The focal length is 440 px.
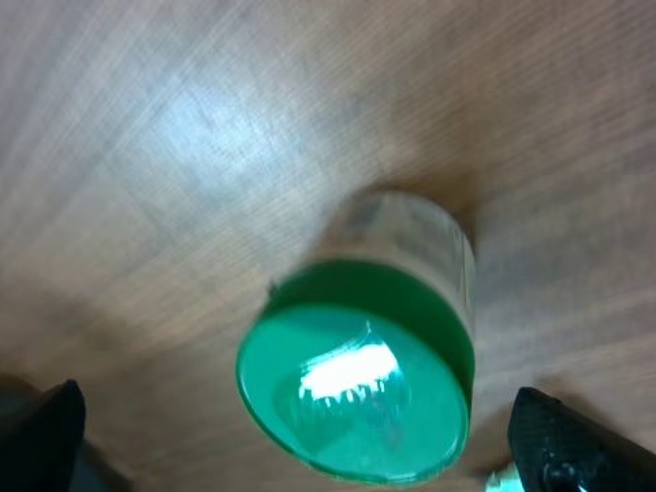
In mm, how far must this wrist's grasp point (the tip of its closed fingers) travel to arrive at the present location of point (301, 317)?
27

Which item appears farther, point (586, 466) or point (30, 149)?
point (30, 149)

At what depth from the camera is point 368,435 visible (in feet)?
0.408

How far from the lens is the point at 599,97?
14.9 centimetres

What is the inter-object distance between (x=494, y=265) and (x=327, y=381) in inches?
3.83

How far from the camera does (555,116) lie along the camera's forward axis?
0.155 m

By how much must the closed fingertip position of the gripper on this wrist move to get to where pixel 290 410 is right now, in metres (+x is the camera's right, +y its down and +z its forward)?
(-0.004, 0.014, 0.035)

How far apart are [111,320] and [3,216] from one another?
0.306 ft

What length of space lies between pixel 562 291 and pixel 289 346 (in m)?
0.120

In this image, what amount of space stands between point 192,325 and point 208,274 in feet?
0.135

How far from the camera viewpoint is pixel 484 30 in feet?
0.491

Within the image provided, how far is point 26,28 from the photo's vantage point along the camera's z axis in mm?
198

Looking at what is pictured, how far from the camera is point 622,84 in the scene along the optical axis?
0.478ft

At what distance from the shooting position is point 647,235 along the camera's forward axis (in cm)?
16.3

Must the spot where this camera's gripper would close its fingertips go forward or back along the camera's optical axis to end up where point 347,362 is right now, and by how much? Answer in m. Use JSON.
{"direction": "forward", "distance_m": 0.022}

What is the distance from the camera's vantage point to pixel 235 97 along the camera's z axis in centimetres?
18.4

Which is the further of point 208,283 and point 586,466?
point 208,283

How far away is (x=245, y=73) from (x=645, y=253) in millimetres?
165

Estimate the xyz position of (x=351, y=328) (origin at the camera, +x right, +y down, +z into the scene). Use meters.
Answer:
(0.006, 0.021, 0.113)

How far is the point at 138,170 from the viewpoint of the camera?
0.708ft

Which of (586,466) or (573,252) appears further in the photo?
(573,252)

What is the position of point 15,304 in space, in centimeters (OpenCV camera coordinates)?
(-22.2, 4.1, 29.8)

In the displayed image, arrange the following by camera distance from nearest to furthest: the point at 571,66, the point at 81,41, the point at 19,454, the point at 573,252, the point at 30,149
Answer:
the point at 19,454, the point at 571,66, the point at 573,252, the point at 81,41, the point at 30,149

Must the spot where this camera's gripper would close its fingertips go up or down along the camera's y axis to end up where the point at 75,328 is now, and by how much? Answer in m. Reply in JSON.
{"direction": "down", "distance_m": 0.022}

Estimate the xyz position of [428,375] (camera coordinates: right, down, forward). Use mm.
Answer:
(24, 32, 111)

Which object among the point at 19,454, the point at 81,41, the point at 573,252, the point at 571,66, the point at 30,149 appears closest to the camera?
the point at 19,454

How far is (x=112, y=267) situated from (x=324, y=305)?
0.187 meters
